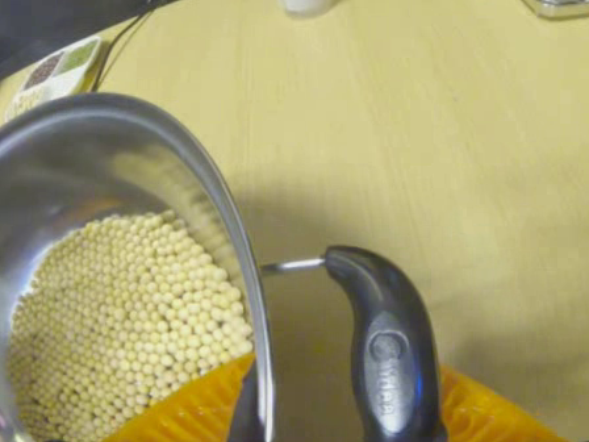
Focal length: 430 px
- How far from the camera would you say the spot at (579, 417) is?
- 14.5 cm.
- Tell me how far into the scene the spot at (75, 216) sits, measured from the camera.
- 22.1 cm.
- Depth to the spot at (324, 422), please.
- 18.6 cm.
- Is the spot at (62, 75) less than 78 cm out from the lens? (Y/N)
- Y.
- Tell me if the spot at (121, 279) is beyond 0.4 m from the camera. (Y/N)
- N.
